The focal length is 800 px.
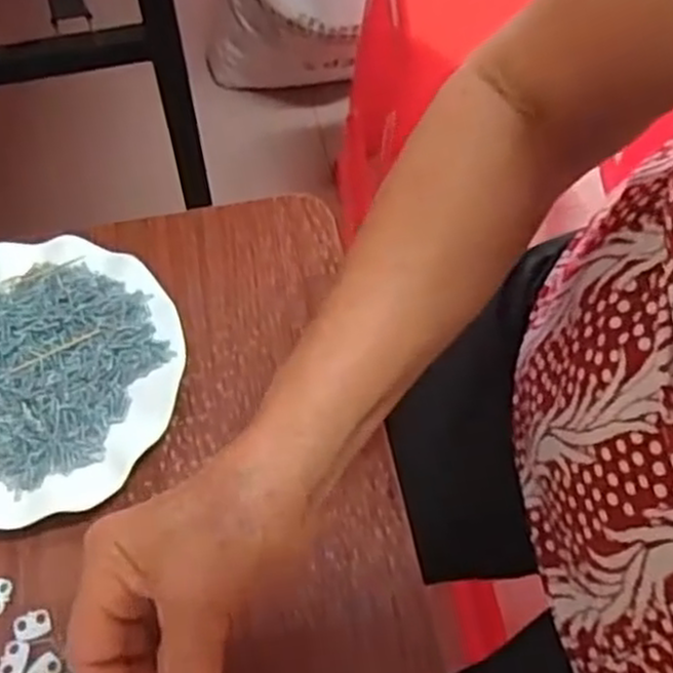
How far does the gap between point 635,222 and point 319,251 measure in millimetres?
230

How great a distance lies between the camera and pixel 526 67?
0.324m

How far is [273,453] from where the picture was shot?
11.91 inches

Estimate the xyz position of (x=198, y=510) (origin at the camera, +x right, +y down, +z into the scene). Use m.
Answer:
(-0.051, 0.063, 0.289)

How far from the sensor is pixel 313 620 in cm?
41.0

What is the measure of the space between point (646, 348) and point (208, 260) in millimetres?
299

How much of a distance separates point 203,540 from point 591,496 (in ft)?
0.526

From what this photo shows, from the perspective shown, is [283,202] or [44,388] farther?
[283,202]

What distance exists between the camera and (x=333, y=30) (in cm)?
115.9

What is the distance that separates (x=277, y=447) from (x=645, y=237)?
171 millimetres

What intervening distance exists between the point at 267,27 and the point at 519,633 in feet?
3.207

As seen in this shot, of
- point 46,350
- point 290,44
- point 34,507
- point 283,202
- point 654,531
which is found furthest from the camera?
point 290,44

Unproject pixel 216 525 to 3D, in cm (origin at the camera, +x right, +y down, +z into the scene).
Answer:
(-4.4, 6.7, 28.6)

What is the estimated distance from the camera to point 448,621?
501 mm

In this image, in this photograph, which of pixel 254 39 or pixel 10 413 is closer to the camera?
pixel 10 413

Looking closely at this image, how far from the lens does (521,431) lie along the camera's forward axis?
421 millimetres

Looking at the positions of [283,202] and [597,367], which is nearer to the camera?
[597,367]

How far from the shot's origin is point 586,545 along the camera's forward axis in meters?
0.351

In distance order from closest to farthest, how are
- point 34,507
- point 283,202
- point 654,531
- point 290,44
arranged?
point 654,531
point 34,507
point 283,202
point 290,44

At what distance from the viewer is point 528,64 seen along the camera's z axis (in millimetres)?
322

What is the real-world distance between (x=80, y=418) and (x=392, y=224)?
0.224 metres

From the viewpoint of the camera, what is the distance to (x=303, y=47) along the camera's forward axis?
1217 mm

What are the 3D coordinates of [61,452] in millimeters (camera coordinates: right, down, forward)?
(-156, 65, 438)
